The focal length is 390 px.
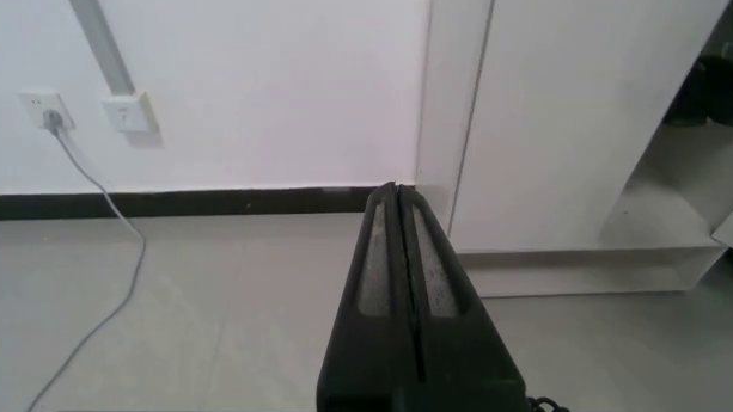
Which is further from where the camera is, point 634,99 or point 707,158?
point 707,158

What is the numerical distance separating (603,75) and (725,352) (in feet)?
1.989

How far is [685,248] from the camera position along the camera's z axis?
77.2cm

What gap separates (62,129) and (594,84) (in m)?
0.943

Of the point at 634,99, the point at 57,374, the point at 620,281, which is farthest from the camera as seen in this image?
the point at 620,281

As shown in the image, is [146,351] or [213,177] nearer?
[146,351]

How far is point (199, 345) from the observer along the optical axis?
2.254ft

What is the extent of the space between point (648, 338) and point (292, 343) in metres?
0.665

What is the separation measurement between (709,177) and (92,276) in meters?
1.205

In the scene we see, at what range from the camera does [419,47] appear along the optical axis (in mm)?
730

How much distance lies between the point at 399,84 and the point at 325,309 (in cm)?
46.2

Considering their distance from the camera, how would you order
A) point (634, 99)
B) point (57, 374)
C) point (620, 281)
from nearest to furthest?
point (634, 99) < point (57, 374) < point (620, 281)

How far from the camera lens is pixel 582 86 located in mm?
495

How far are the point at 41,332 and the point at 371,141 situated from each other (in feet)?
2.371

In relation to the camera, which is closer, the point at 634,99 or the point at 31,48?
the point at 634,99

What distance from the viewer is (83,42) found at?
26.95 inches

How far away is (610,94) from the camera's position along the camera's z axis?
505 millimetres

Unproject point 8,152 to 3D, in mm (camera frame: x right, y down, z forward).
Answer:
(-746, -112, 804)

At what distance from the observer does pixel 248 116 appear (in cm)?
79.1

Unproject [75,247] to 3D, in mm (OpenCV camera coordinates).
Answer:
(-640, 92, 844)

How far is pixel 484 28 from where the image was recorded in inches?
17.43

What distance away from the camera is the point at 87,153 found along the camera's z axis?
2.668ft

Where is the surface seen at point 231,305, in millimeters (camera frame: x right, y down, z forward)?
(-264, 193, 751)
